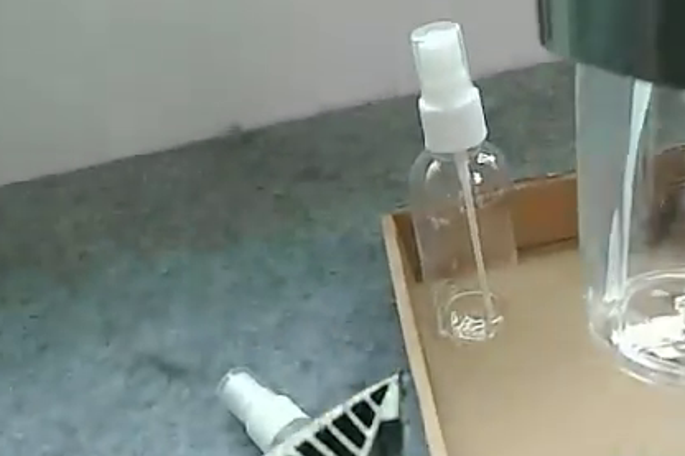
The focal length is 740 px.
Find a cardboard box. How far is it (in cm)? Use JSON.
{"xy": [532, 414], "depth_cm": 30.8}
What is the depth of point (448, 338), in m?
0.342
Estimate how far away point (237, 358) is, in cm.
34.8
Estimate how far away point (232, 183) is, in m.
0.446
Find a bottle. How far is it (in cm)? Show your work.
Position in the image: (460, 178)
Edges: (411, 185), (509, 178)
Size in pixels = √((509 - 411)² + (185 - 178)²) = 98 px
True size ≈ 3.8 cm
Distance = focal length · true size / size in pixels = 740 · 3.8 / 98 = 28.7 cm
